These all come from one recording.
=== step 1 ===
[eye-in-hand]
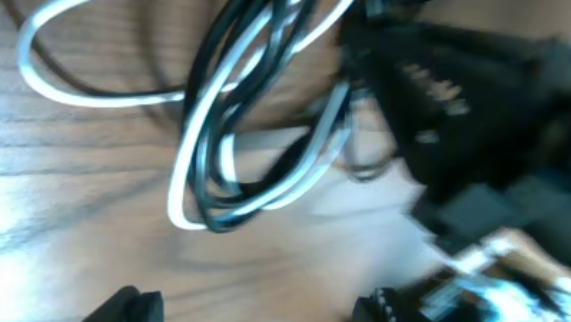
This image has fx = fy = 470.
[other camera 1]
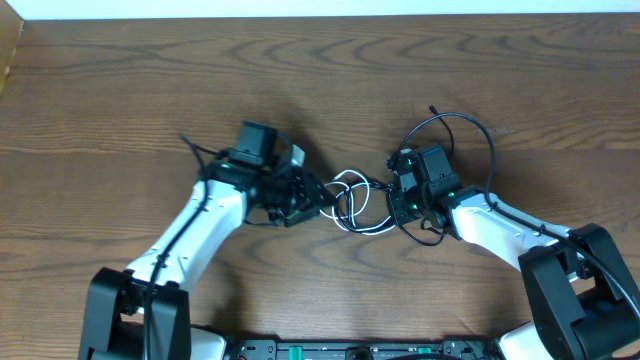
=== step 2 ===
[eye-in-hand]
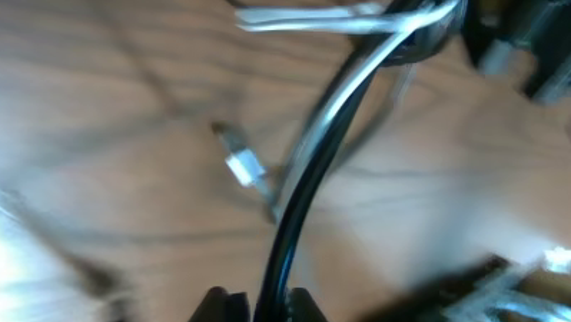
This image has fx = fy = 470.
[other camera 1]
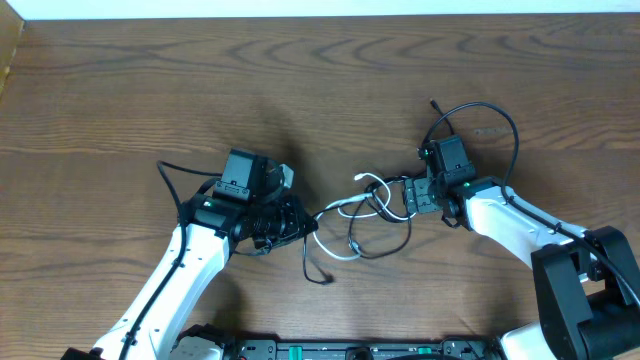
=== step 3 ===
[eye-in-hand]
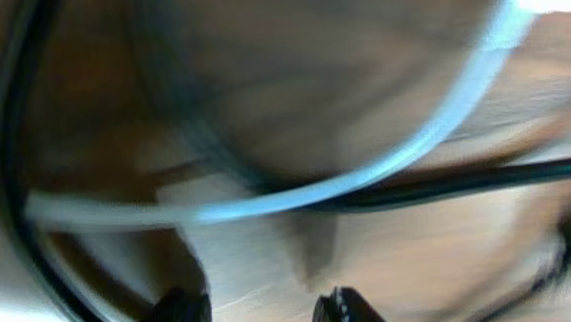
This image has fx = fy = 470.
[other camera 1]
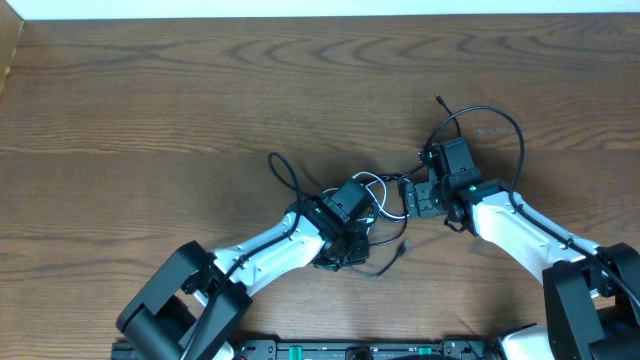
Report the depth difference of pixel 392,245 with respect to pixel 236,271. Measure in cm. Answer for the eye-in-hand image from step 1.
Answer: 15.9
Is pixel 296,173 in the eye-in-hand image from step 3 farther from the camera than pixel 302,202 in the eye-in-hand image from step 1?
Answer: no
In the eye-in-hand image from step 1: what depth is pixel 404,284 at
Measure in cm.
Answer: 50.8
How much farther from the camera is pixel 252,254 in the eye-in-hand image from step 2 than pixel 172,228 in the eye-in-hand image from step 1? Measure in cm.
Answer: 5.6
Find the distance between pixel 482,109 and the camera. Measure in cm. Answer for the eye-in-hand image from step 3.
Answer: 9.6
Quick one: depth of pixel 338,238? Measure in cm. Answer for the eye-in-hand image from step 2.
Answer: 31.7
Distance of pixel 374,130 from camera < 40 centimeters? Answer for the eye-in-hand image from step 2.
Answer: yes
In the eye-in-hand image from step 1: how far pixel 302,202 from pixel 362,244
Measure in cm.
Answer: 11.5
